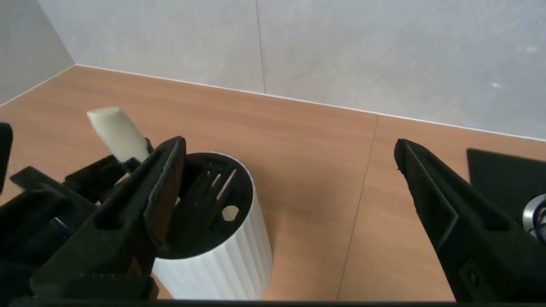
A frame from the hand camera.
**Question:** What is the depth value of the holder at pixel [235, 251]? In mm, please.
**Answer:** 289 millimeters

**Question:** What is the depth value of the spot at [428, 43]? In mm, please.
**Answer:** 558 millimeters

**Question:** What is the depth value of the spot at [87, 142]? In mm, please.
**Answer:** 726 millimeters

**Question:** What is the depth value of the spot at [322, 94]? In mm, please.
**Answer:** 738 millimeters

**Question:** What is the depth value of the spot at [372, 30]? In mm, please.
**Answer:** 581 millimeters

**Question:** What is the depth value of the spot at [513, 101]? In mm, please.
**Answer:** 574 millimeters

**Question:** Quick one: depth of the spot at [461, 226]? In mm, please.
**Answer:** 78 millimeters

